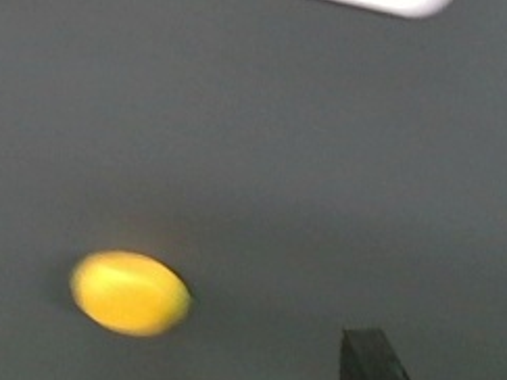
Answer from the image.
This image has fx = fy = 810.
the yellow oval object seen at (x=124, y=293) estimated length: 9.0 cm.
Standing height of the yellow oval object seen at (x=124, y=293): 3.8 cm.
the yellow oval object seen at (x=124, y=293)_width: 6.1 cm.
